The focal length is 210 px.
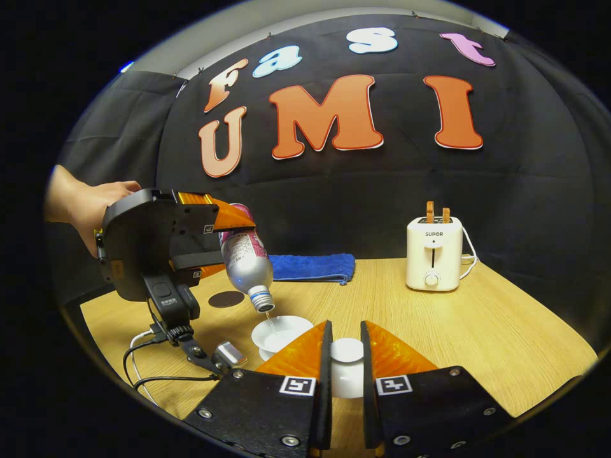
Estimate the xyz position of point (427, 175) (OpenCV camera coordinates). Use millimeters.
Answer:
(331, -176, 474)

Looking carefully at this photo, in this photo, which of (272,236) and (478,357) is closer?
(478,357)

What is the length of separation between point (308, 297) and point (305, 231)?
295 millimetres

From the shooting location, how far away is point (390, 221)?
56.1 centimetres

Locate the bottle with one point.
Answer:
(246, 263)

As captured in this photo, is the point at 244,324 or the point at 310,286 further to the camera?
the point at 310,286

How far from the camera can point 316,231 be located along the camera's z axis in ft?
2.191

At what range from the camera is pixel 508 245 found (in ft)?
1.272

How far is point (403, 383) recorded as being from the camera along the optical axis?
5.5 cm

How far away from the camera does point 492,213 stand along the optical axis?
40.2 cm

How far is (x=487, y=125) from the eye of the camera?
1.071 feet

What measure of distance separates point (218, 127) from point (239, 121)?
4.87 inches

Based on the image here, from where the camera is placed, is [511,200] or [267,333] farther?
[511,200]

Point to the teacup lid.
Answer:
(347, 356)

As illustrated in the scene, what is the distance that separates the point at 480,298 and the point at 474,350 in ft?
0.550

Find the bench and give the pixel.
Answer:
[507, 337]

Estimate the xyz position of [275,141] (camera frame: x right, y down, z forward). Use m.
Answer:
(-0.112, -0.329, 0.620)

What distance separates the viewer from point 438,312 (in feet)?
0.891

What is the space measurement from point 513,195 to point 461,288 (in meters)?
0.376

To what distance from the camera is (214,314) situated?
0.385 m

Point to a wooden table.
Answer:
(475, 324)
